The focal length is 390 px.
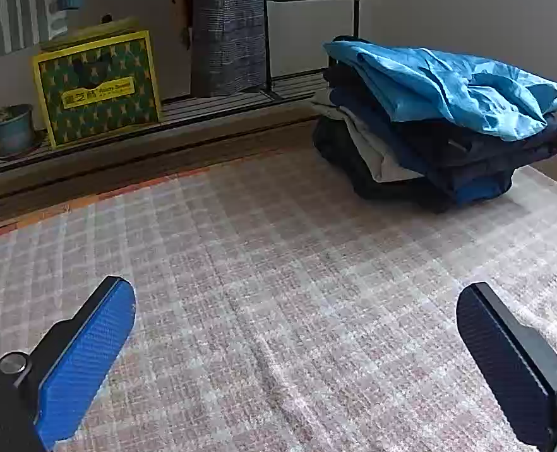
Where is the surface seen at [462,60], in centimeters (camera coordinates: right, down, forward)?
(32.6, -28.3, 58.5)

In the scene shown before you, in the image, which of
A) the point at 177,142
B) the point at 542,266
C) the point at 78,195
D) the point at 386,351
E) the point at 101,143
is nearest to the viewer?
the point at 386,351

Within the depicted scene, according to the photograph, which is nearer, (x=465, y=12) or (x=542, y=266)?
(x=542, y=266)

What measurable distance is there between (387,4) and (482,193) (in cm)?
138.4

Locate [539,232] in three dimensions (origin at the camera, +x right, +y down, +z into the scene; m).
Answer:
(0.377, 0.022, 0.476)

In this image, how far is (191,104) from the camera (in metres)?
1.19

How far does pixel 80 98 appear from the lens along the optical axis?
0.90 m

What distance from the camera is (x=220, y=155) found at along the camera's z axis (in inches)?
51.77

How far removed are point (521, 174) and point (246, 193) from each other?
19.39 inches

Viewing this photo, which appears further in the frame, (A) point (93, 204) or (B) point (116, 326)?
(A) point (93, 204)

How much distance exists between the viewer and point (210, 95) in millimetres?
944

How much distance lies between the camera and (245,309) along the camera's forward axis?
0.41m

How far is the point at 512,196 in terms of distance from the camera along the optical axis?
0.56m

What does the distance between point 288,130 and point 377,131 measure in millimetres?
1014

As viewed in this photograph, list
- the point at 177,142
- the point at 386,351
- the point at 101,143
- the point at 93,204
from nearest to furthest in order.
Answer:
1. the point at 386,351
2. the point at 93,204
3. the point at 101,143
4. the point at 177,142

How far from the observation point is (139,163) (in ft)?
4.35

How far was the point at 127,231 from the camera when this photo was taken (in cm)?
53.0

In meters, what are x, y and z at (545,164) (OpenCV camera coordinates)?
(0.914, -0.182, 1.097)

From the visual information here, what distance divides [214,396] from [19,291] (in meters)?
0.32

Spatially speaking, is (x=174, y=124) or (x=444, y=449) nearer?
(x=444, y=449)

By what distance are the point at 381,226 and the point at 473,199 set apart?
0.15 meters

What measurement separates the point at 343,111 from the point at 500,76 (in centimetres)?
26.1

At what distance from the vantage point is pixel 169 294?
43.2cm
